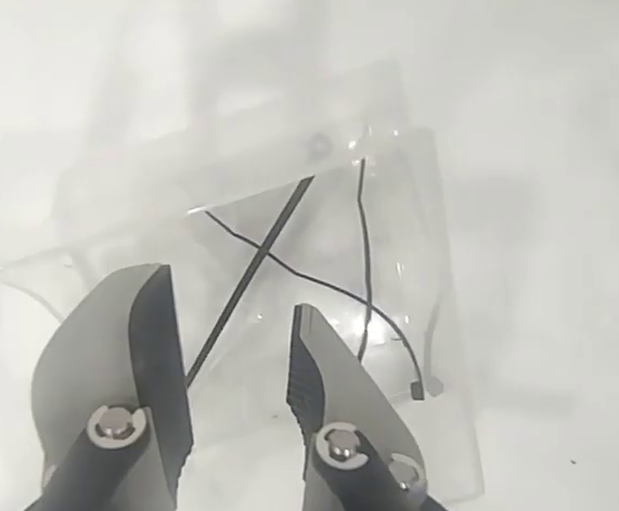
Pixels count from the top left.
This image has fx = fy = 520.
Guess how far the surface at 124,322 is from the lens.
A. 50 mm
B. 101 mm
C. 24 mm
B
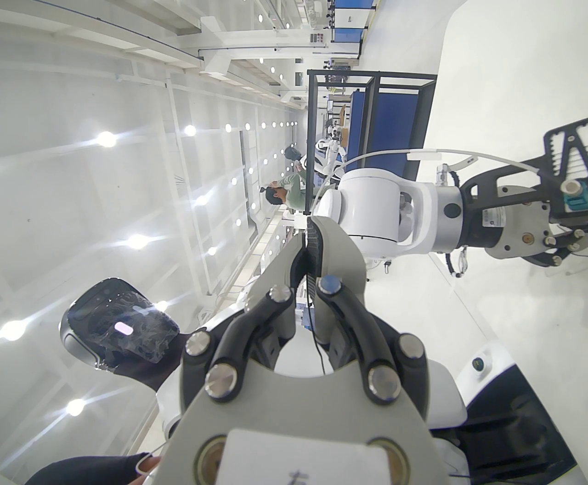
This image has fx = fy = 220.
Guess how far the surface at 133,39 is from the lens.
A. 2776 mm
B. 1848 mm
A
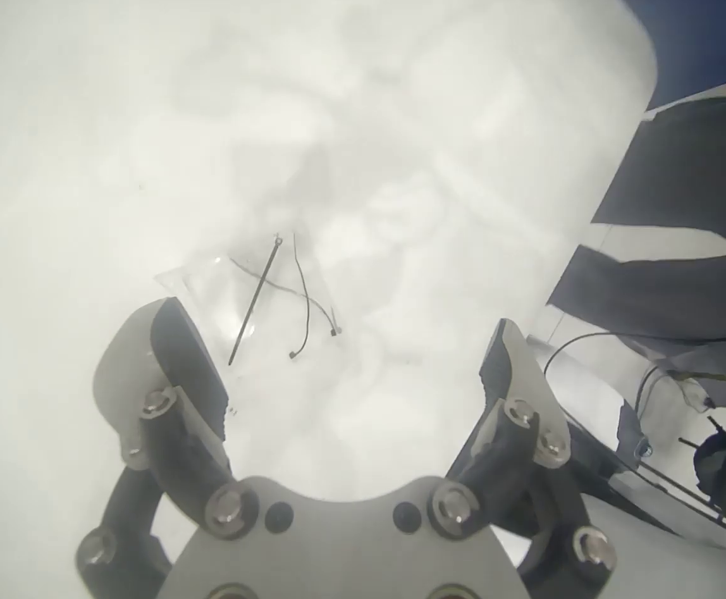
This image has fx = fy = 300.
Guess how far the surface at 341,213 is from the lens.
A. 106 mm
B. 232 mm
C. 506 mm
B
